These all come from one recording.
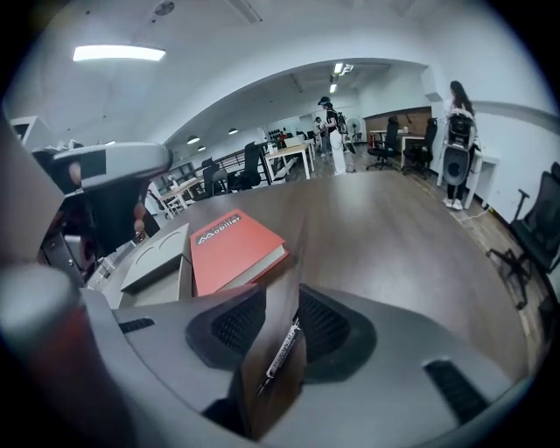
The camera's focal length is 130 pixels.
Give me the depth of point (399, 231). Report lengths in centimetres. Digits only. 20.8
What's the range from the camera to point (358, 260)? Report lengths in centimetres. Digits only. 19.3
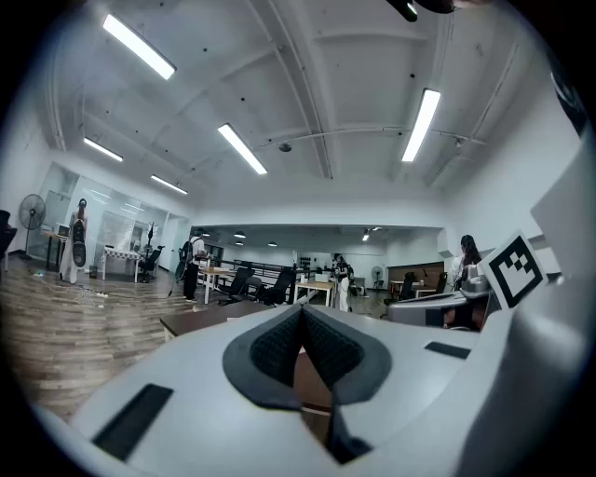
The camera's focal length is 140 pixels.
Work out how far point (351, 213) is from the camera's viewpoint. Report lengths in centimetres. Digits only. 296.1
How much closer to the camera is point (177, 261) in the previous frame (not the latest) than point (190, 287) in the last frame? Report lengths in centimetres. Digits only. 236.0
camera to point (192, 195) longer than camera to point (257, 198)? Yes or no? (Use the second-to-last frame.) yes
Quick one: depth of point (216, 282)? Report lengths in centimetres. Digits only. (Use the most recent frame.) 387.5
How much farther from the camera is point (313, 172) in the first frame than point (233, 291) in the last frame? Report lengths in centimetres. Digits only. 46.8
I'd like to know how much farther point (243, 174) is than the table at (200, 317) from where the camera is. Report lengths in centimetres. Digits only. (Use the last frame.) 316.8
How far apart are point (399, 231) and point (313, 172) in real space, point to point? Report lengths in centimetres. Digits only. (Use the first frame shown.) 319.1
